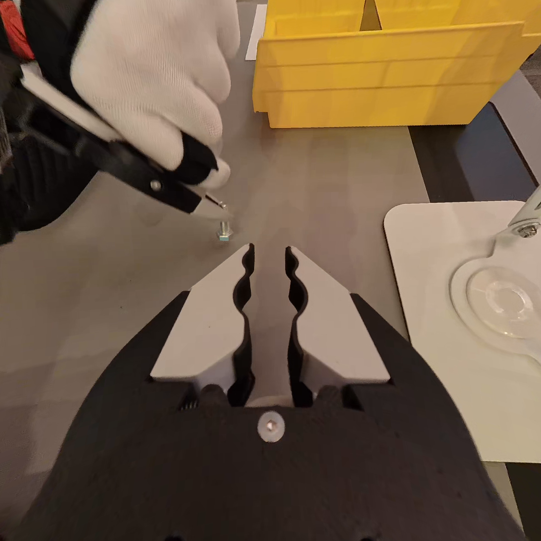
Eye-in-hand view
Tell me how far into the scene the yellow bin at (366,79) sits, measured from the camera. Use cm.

25.8 cm

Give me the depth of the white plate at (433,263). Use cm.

22.3 cm

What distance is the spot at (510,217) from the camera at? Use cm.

23.8 cm

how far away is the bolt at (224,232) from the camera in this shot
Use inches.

9.3 in

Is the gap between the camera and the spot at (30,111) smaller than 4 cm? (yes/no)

no

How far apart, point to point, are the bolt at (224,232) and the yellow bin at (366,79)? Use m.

0.238 m

